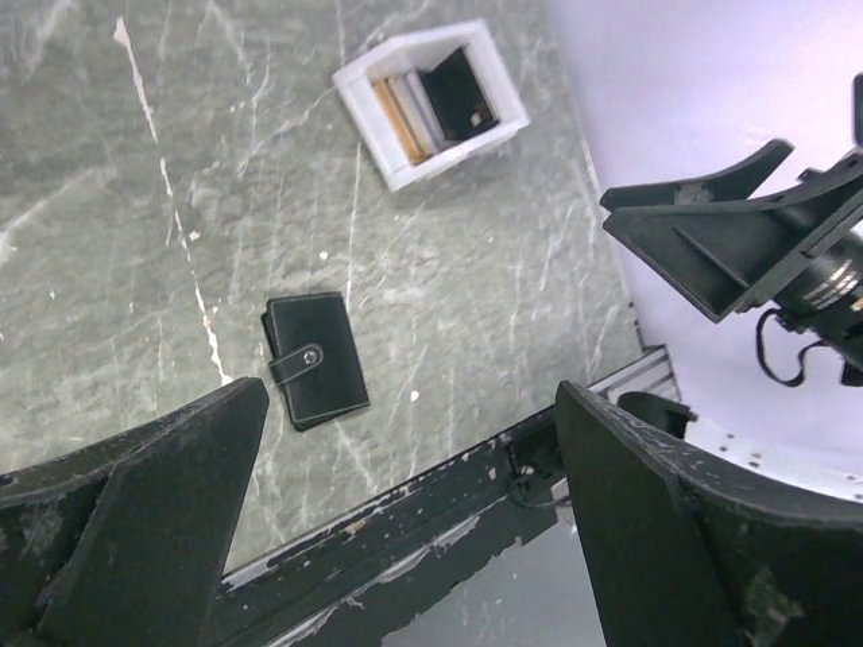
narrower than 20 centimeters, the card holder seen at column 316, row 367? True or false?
true
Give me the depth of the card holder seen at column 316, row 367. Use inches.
17.3 inches
